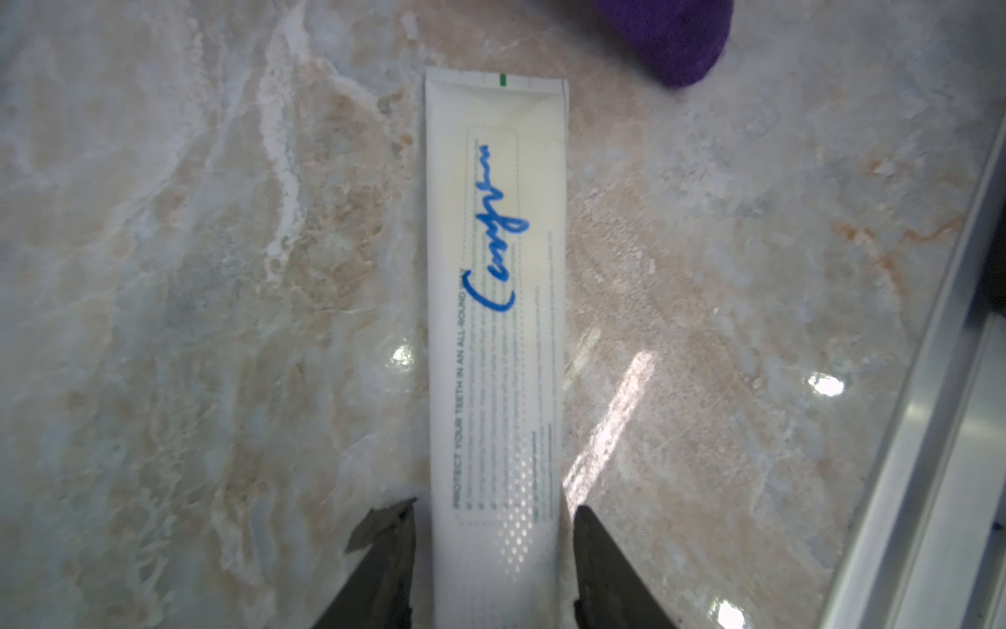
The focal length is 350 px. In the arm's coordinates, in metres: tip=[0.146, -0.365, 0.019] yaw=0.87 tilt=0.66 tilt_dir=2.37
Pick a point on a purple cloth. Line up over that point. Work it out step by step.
Purple cloth: pixel (676, 31)
Going straight down, the gripper lands at: (498, 514)
Gap right in the image ≈ 0.058 m
Gap up in the image ≈ 0.139 m
Image right, in the arm's axes = (cos(yaw), sin(yaw)) = (cos(0.87), sin(0.87)) = (0.645, 0.764)
Image up, in the arm's axes = (-sin(yaw), cos(yaw)) = (-0.764, 0.645)
Move = gap right × image right + gap up × image up = 0.058 × (0.645, 0.764) + 0.139 × (-0.764, 0.645) = (-0.069, 0.134) m
Target = tip + move = (0.146, -0.365) + (-0.069, 0.134) = (0.077, -0.231) m
Length of the move = √((-0.069)² + 0.134²) = 0.151 m
Lined up before the move (within 0.02 m)? 0.151 ≥ 0.02, so no
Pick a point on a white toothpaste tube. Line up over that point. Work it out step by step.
White toothpaste tube: pixel (498, 125)
Going straight down, the gripper lands at: (498, 514)
Gap right in the image ≈ 0.000 m
Gap up in the image ≈ 0.112 m
Image right, in the arm's axes = (cos(yaw), sin(yaw)) = (cos(0.87), sin(0.87)) = (0.645, 0.764)
Image up, in the arm's axes = (-sin(yaw), cos(yaw)) = (-0.764, 0.645)
Move = gap right × image right + gap up × image up = 0.000 × (0.645, 0.764) + 0.112 × (-0.764, 0.645) = (-0.086, 0.072) m
Target = tip + move = (0.146, -0.365) + (-0.086, 0.072) = (0.060, -0.293) m
Length of the move = √((-0.086)² + 0.072²) = 0.112 m
Lined up before the move (within 0.02 m)? 0.112 ≥ 0.02, so no
